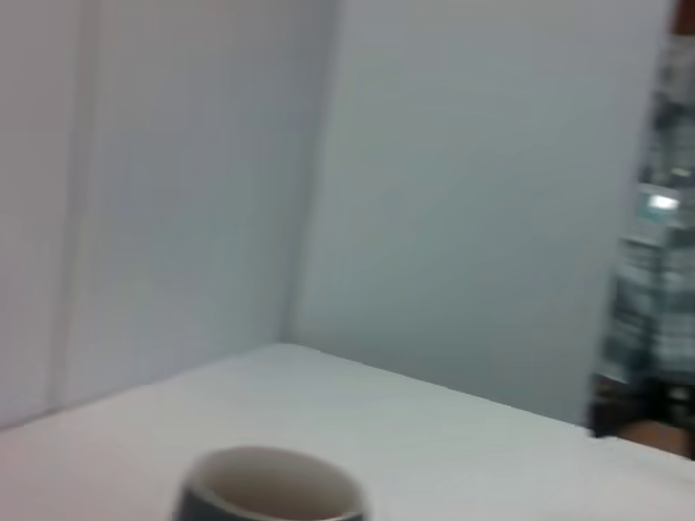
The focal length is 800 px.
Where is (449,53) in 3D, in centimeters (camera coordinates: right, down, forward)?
(11.4, -23.2, 92.1)

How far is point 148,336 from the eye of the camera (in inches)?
27.33

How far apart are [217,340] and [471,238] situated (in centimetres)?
32.8

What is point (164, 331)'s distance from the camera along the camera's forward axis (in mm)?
714

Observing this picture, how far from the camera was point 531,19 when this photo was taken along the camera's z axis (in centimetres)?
91.6

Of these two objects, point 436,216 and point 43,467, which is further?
point 436,216

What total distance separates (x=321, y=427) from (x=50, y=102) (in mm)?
339

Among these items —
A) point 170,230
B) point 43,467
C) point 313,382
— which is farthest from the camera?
point 313,382

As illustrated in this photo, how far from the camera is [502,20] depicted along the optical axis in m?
0.916

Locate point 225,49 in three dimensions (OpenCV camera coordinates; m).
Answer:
(-0.107, -0.185, 0.710)

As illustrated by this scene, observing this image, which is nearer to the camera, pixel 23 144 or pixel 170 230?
pixel 23 144

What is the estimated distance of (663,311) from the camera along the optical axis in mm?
1376

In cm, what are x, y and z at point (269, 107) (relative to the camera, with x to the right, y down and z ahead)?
(-7.8, -15.2, 80.2)

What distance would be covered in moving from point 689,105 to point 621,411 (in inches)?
45.58

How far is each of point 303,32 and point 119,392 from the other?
0.409m

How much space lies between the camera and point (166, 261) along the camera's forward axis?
693mm

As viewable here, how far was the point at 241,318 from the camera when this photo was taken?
84.2 cm

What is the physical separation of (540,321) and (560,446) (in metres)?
0.232

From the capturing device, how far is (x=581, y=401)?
97.2 cm

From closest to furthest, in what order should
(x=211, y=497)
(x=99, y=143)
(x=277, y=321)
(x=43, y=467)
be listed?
(x=211, y=497)
(x=43, y=467)
(x=99, y=143)
(x=277, y=321)

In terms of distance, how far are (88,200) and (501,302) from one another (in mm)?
532

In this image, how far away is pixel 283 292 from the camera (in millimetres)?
920
